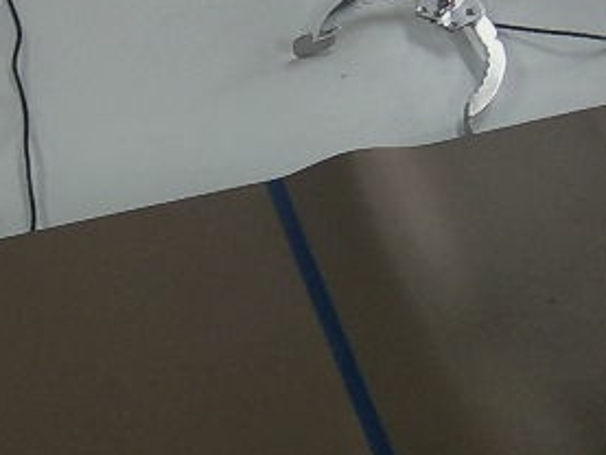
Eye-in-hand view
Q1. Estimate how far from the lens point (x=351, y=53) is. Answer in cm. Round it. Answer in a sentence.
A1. The camera is separated from point (x=351, y=53) by 77 centimetres.

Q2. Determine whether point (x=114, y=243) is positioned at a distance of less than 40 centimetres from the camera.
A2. no

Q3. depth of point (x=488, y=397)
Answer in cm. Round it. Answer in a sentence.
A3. Relative to the camera, point (x=488, y=397) sits at a depth of 52 centimetres.

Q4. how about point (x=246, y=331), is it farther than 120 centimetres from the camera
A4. no

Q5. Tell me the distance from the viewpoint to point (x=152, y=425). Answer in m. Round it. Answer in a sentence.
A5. The depth of point (x=152, y=425) is 0.50 metres.

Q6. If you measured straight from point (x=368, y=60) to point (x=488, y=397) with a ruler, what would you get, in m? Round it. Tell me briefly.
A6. Straight-line distance, point (x=368, y=60) to point (x=488, y=397): 0.33 metres.

